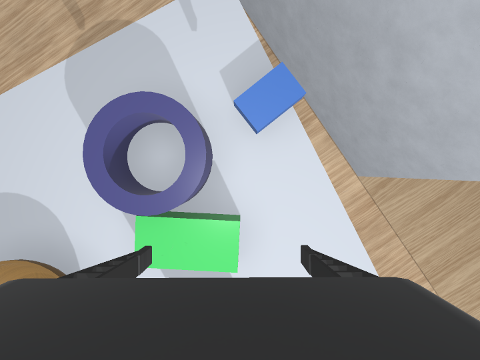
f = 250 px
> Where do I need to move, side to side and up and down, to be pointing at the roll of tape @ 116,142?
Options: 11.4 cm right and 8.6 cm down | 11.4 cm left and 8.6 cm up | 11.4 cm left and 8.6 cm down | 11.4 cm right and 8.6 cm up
11.4 cm left and 8.6 cm up
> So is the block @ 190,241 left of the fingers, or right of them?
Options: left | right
left
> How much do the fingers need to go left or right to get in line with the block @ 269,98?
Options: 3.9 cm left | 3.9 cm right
3.9 cm right
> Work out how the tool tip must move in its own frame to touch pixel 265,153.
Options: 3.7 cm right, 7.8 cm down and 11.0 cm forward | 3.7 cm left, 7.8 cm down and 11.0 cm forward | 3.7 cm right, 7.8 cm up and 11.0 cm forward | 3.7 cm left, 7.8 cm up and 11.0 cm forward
3.7 cm right, 7.8 cm up and 11.0 cm forward
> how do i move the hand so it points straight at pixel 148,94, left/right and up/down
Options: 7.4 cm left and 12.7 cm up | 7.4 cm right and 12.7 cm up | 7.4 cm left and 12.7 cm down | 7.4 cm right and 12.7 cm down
7.4 cm left and 12.7 cm up
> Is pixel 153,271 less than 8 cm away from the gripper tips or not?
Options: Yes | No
No
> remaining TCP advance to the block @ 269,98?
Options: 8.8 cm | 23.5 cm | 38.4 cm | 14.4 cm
8.8 cm
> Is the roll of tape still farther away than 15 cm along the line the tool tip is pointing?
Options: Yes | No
No
